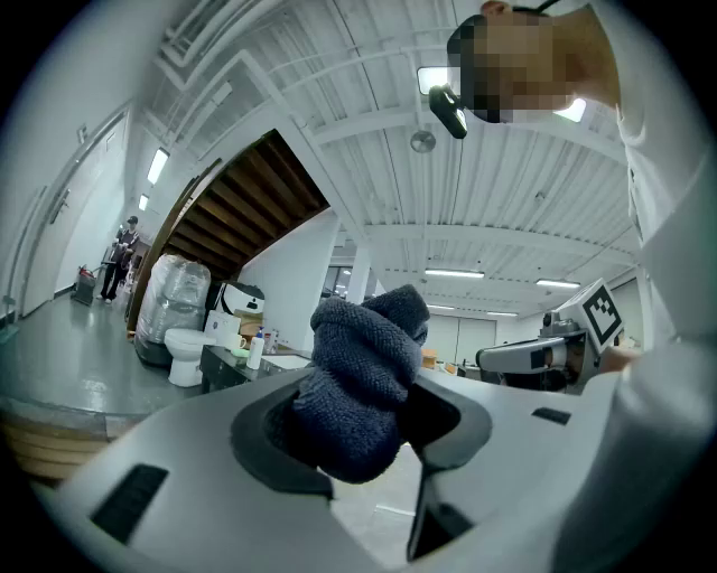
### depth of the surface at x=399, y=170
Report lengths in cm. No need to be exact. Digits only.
167

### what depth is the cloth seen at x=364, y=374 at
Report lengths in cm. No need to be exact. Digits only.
7

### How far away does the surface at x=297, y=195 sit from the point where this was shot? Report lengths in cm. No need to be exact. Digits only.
205

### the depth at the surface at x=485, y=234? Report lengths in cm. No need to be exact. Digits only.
207

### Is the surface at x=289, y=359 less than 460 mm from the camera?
no

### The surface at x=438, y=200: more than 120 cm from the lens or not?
yes

